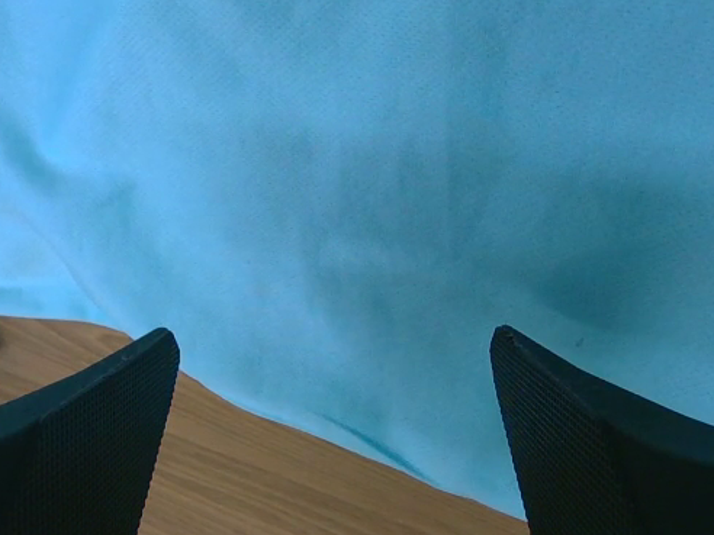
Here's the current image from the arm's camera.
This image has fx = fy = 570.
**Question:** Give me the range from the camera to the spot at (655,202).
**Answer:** 0.146 meters

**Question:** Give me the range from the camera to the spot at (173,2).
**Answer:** 0.179 meters

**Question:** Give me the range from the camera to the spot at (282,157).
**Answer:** 0.186 meters

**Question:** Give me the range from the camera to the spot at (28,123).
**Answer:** 0.227 meters

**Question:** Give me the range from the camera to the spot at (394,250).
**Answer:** 0.183 meters

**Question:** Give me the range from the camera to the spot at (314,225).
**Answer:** 0.192 meters

